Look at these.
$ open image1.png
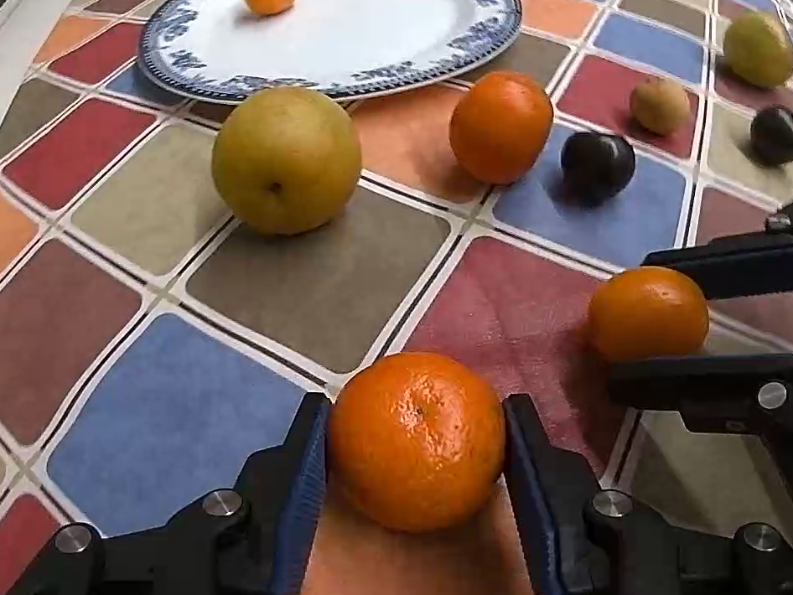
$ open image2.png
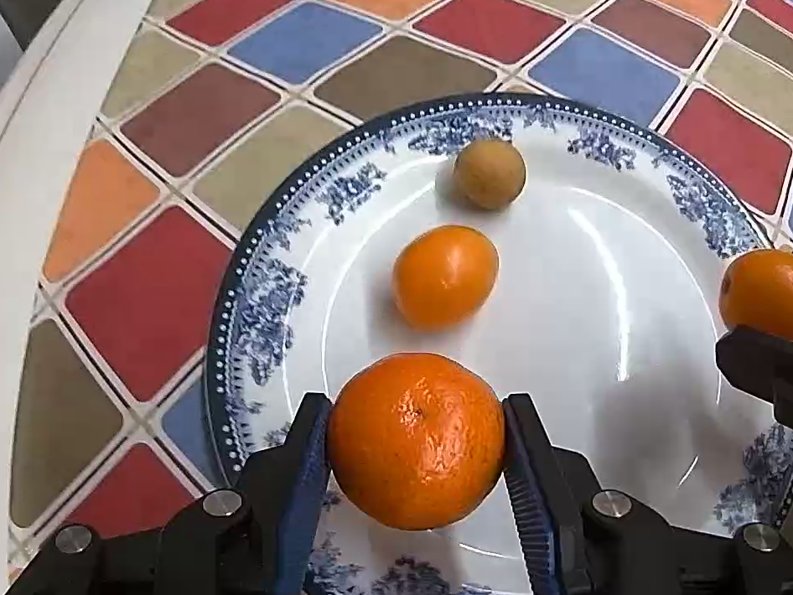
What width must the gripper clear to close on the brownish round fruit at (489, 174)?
about 2.9 cm
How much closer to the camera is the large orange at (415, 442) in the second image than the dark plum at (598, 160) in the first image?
7.6 cm
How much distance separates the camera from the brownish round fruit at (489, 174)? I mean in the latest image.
about 18.5 cm
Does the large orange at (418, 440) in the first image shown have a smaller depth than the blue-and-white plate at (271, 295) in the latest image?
yes
